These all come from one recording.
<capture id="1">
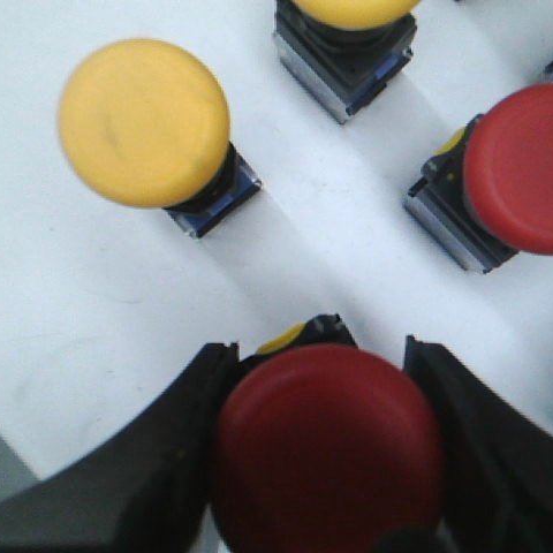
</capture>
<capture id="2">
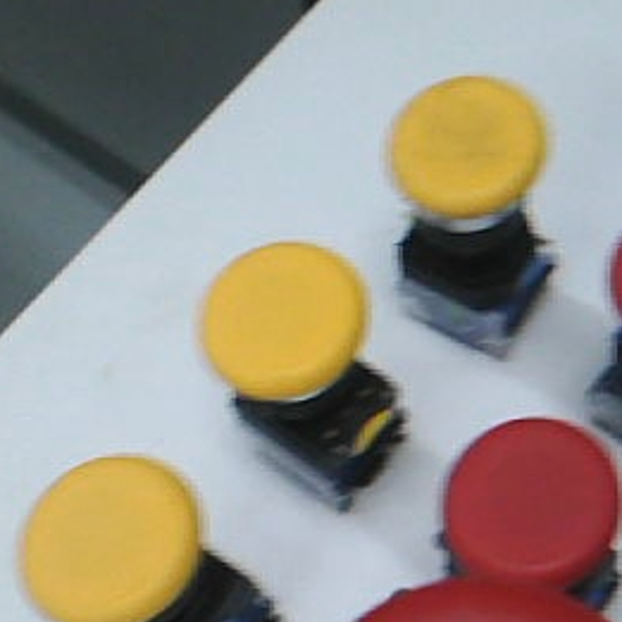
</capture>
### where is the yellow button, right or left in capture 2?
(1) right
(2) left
(1)

